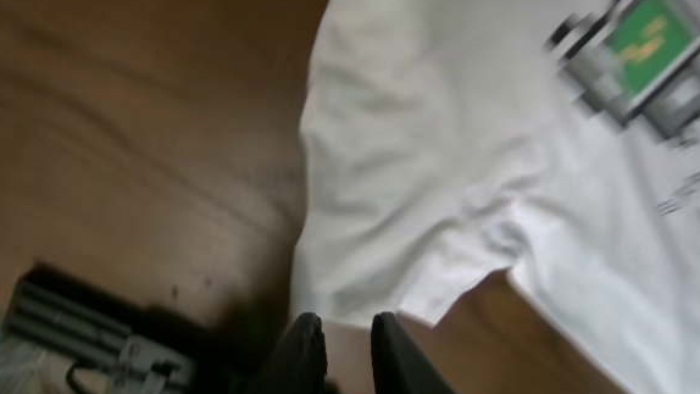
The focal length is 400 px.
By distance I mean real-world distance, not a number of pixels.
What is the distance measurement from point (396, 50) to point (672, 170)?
0.825ft

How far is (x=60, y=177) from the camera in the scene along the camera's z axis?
1.083 ft

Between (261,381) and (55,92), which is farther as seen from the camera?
(55,92)

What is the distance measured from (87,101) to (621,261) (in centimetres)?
47.3

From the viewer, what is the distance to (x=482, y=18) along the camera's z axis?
0.298 metres

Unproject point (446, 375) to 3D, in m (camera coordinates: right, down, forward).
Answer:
(0.093, 0.171, 0.382)

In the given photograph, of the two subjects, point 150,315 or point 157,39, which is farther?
point 150,315

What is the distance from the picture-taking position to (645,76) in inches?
12.13

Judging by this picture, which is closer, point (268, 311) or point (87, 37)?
point (87, 37)

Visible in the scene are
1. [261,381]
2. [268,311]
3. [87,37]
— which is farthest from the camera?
[268,311]

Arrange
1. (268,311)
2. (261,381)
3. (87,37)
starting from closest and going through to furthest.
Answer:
(261,381) → (87,37) → (268,311)

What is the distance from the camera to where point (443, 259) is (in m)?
0.346

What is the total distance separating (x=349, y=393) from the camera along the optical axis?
15.23 inches

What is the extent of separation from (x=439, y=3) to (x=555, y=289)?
0.266 meters

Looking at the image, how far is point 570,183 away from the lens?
332 mm

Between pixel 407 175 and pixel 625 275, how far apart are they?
0.717ft

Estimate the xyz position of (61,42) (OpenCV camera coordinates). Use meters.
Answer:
(-0.224, -0.120, 0.302)

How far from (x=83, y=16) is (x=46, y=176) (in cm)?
13.5

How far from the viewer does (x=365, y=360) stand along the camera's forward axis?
1.238 feet

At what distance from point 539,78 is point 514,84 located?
0.020m

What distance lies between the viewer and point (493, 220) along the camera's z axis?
1.116ft

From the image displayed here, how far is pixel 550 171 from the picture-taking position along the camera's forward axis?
0.330 metres

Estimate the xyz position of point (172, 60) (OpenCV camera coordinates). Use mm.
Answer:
(-138, -107, 305)
